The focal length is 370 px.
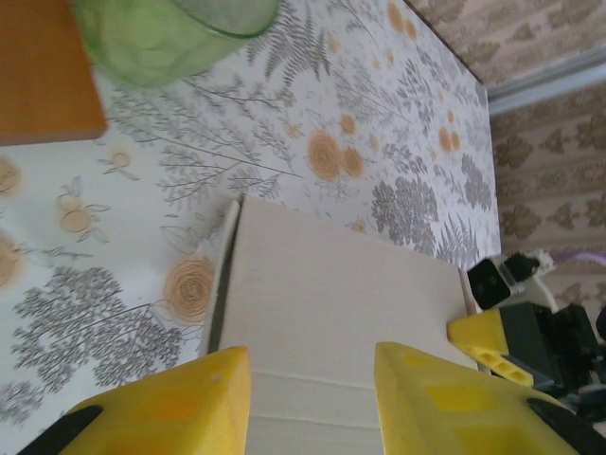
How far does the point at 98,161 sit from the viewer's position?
20.0cm

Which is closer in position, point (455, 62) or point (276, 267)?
point (276, 267)

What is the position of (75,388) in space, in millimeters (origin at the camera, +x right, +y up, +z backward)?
(-114, -79, -180)

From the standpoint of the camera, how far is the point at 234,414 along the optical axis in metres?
0.077

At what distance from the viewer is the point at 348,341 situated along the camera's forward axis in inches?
8.70

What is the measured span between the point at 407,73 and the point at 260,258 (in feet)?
1.245

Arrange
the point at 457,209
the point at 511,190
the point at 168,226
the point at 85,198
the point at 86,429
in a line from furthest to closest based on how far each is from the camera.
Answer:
the point at 511,190
the point at 457,209
the point at 168,226
the point at 85,198
the point at 86,429

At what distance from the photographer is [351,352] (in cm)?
21.8

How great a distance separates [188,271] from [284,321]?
0.232 ft

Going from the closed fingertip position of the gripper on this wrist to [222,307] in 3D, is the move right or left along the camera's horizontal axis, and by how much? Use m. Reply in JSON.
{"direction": "left", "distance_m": 0.046}

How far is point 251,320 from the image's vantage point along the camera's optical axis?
0.647 feet

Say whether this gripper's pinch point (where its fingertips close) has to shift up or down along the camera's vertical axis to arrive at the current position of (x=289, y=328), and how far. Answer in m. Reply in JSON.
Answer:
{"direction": "down", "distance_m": 0.022}

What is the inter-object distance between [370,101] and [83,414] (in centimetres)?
40.1

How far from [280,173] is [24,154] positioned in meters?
0.167

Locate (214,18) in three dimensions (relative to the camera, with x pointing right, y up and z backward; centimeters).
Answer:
(-4.3, 9.9, -17.3)

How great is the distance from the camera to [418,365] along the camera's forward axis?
0.078 m

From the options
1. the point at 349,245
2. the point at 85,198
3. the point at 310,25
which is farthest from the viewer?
the point at 310,25

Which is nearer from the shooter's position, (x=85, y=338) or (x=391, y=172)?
(x=85, y=338)

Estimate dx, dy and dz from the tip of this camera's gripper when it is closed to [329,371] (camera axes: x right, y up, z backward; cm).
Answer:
(1.1, -4.5, -11.1)

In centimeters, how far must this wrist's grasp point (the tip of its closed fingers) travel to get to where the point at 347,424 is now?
12.6

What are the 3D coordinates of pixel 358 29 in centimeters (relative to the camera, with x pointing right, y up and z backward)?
(5.8, 22.0, -40.8)

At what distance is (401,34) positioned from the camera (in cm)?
48.2

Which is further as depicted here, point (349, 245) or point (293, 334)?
point (349, 245)

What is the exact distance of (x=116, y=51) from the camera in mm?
182

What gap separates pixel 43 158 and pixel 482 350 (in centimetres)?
28.7

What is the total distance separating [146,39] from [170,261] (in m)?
0.121

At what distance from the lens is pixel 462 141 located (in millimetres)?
594
